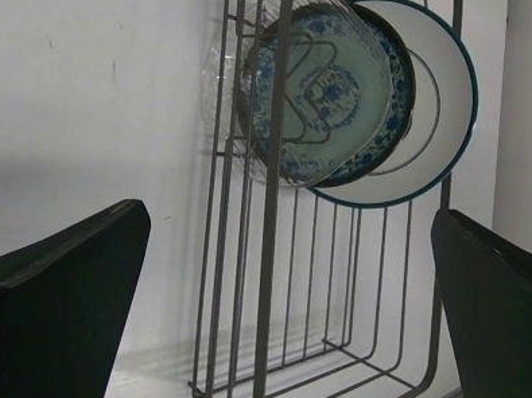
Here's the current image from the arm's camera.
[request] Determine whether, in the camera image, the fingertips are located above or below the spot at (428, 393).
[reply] above
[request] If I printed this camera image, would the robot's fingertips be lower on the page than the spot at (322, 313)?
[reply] no
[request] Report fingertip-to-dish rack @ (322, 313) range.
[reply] approx. 17.2 inches
